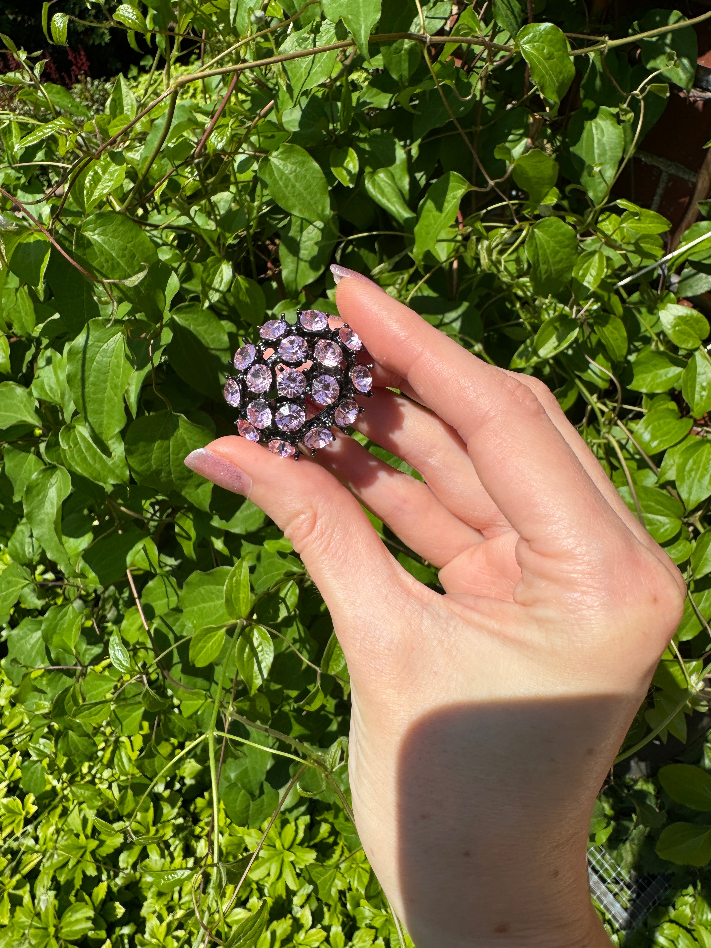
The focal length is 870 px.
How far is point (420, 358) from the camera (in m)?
0.206
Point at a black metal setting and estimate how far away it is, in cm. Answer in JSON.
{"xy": [310, 375], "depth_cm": 20.3}
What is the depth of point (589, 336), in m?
0.255
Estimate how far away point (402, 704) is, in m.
0.190
